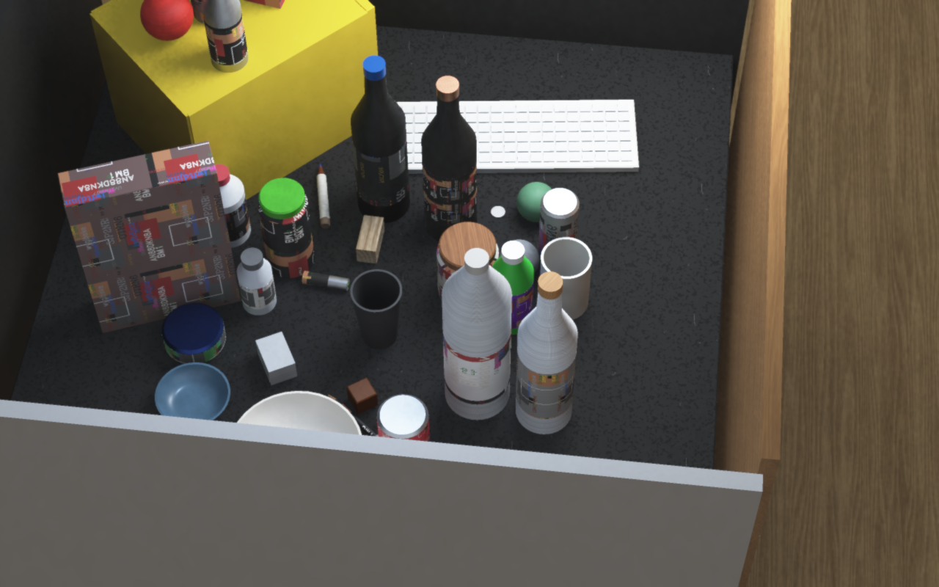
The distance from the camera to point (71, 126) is nine feet.
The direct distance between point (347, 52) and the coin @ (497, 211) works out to one foot.
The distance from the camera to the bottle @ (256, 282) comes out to eight feet.
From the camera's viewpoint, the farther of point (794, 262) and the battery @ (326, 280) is point (794, 262).
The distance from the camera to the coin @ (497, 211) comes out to nine feet.
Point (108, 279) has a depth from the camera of eight feet.
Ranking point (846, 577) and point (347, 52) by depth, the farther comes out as point (846, 577).
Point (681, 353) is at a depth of eight feet.
